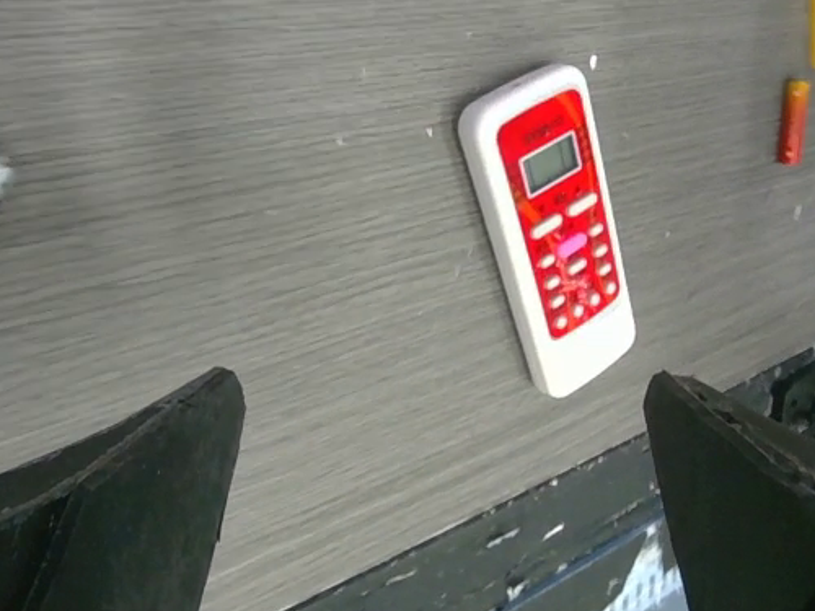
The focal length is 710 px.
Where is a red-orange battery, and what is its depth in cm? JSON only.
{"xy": [797, 88], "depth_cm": 35.6}
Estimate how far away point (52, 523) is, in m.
0.076
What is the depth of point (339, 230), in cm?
24.0
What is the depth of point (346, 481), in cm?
27.3
